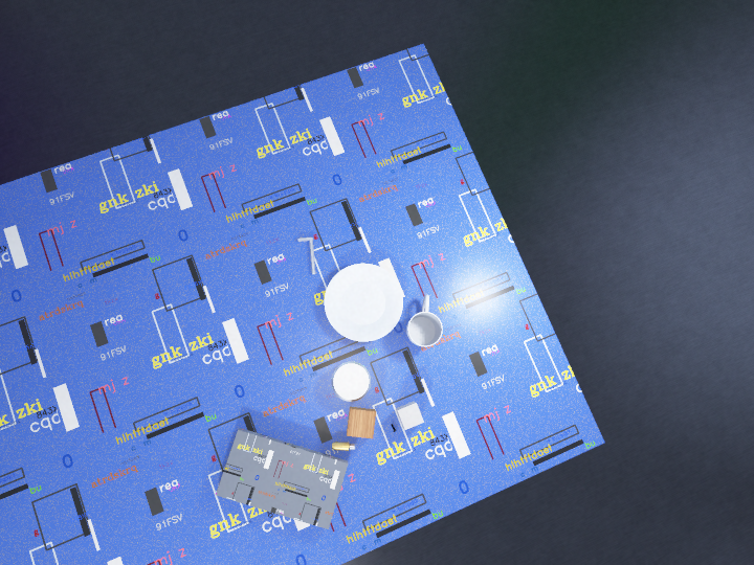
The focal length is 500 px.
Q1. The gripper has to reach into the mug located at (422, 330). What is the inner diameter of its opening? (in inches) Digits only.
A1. 2.8

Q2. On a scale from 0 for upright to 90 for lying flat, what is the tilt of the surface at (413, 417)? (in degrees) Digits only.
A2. 90

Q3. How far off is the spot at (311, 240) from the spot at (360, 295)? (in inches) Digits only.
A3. 6.7

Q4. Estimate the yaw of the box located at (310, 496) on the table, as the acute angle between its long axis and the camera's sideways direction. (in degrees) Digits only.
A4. 17

